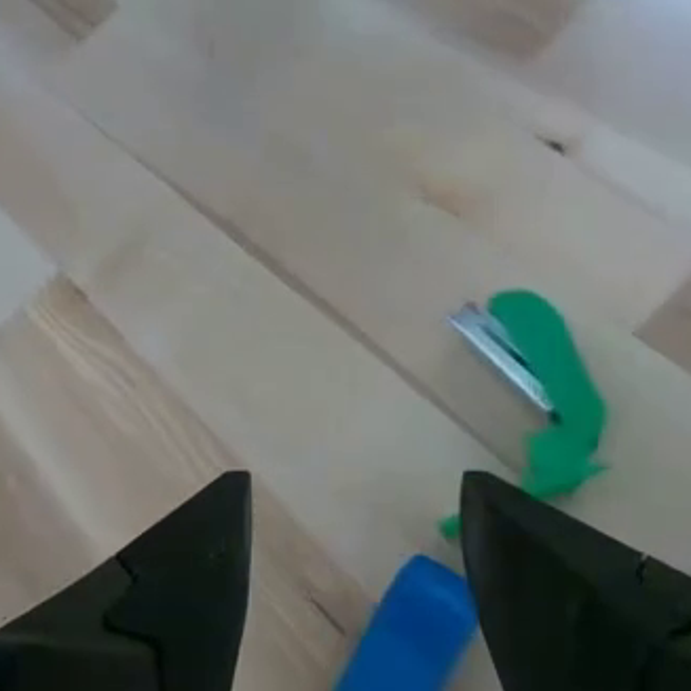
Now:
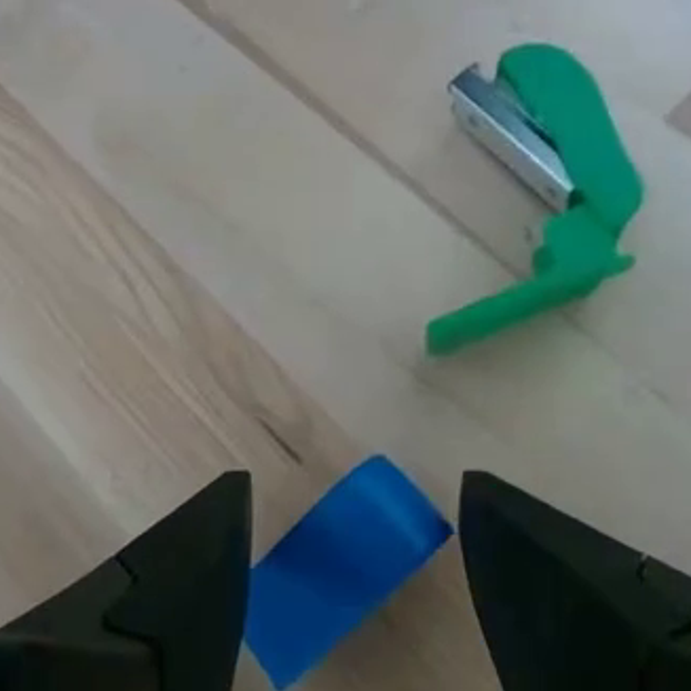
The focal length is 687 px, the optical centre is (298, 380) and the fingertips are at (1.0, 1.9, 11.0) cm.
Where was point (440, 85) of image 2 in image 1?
[443, 317]
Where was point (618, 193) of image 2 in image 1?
[585, 416]
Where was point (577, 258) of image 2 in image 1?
[559, 466]
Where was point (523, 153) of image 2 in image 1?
[509, 376]
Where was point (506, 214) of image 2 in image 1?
[503, 418]
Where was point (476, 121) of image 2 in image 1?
[472, 347]
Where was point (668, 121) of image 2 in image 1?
[636, 336]
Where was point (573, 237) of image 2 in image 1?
[555, 448]
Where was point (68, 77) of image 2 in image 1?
[155, 308]
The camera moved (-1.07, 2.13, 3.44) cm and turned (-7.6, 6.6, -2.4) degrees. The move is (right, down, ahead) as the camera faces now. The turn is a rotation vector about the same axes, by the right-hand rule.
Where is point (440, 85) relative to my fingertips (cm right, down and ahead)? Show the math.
Match in image 1: (443, 317)
Lens distortion: small
Without the rotation = (443, 317) rotated by (7.6, -6.6, 2.4) degrees = (368, 230)
Parallax in y = 230 - 85 = 145 px
Pixels from centre = 230 - 380 = -150 px
Depth = (focal length · move down - pixels from centre · move ahead) / parallax = (687 · 2.13 - (-150) · 3.44) / 145 = (1463.31 - (-516)) / 145 = 1979.31 / 145 = 13.7 cm
Right of the camera = (x - centre x) · depth / focal length = (440 - 298) · 13.7 / 687 = 2.8 cm
Down from the camera = (y - centre y) · depth / focal length = (85 - 380) · 13.7 / 687 = -5.9 cm
Offset = (right, down, depth) - fingertips = (2.8, -5.9, 13.7) - (1.0, 1.9, 11.0) = (1.8, -7.8, 2.7) cm
Between the fingers? no
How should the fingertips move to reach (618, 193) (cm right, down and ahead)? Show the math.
Match in image 1: (585, 416)
Lens distortion: small
Without the rotation = (585, 416) rotated by (7.6, -6.6, 2.4) degrees = (496, 335)
Parallax in y = 335 - 193 = 142 px
Pixels from centre = 335 - 380 = -45 px
Depth = (focal length · move down - pixels from centre · move ahead) / parallax = (687 · 2.13 - (-45) · 3.44) / 142 = (1463.31 - (-154.8)) / 142 = 1618.11 / 142 = 11.4 cm
Right of the camera = (x - centre x) · depth / focal length = (618 - 298) · 11.4 / 687 = 5.3 cm
Down from the camera = (y - centre y) · depth / focal length = (193 - 380) · 11.4 / 687 = -3.1 cm
Offset = (right, down, depth) - fingertips = (5.3, -3.1, 11.4) - (1.0, 1.9, 11.0) = (4.3, -5.0, 0.4) cm
Between the fingers? no
